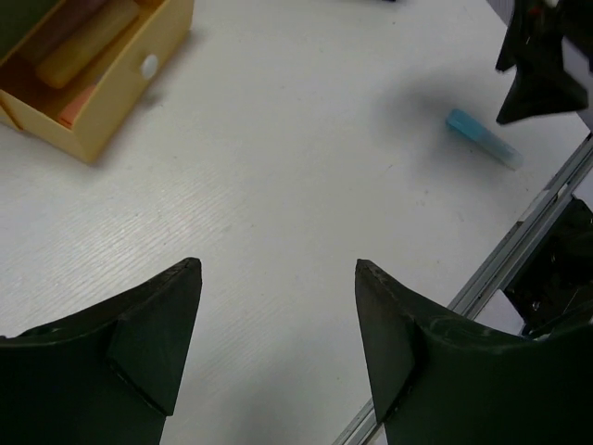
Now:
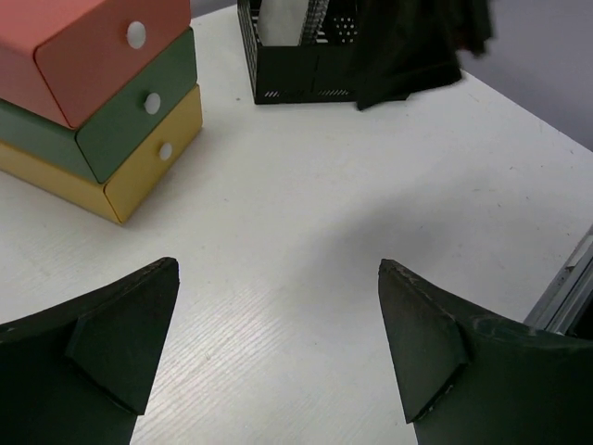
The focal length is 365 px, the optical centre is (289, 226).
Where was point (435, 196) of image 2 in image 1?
[410, 130]
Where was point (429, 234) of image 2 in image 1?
[397, 175]
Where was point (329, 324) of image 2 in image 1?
[279, 273]
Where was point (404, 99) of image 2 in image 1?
[393, 1]
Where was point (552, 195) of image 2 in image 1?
[521, 143]
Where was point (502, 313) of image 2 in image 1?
[453, 268]
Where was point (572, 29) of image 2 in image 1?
out of view
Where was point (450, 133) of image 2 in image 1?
[436, 55]
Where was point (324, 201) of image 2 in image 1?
[286, 122]
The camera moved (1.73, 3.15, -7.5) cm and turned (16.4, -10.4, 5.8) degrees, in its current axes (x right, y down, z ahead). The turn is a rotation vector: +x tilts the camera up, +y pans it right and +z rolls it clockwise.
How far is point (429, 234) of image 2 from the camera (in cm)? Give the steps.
In image 1: (397, 175)
Lens distortion: small
Without the rotation = (397, 175) rotated by (-16.4, 10.4, -5.8) degrees = (473, 265)
Shift in x = 473 - 429 = 44 px
Pixels from centre = 473 - 289 = 184 px
Depth = (focal length · move right - pixels from centre · move ahead) / shift = (365 · 1.73 - 184 · (-7.5)) / 44 = (631.45 - (-1380)) / 44 = 2011.45 / 44 = 45.7 cm
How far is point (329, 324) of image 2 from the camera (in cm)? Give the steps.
In image 1: (279, 273)
Lens distortion: small
Without the rotation = (279, 273) rotated by (-16.4, 10.4, -5.8) degrees = (359, 385)
Shift in y = 385 - 324 = 61 px
Pixels from centre = 385 - 226 = 159 px
Depth = (focal length · move down - pixels from centre · move ahead) / shift = (365 · 3.15 - 159 · (-7.5)) / 61 = (1149.75 - (-1192.5)) / 61 = 2342.25 / 61 = 38.4 cm
